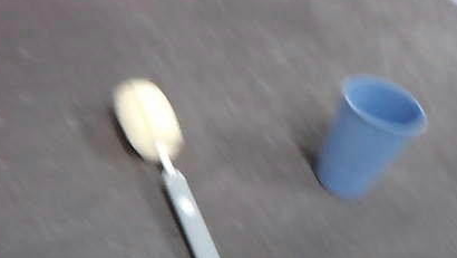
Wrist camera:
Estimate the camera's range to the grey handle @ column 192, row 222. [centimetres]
44.2 centimetres
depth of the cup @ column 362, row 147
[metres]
0.469 metres
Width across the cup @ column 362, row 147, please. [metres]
0.068 metres
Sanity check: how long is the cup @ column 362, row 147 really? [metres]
0.121 metres
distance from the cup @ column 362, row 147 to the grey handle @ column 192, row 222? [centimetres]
17.2 centimetres
